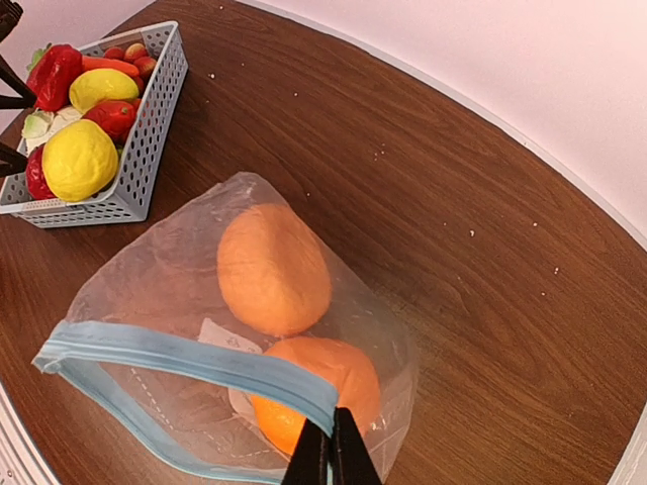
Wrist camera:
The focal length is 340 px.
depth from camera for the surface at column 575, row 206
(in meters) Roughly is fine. 0.36 meters
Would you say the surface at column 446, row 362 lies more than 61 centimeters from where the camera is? No
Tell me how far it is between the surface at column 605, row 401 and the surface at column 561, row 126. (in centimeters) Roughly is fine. 34 centimeters
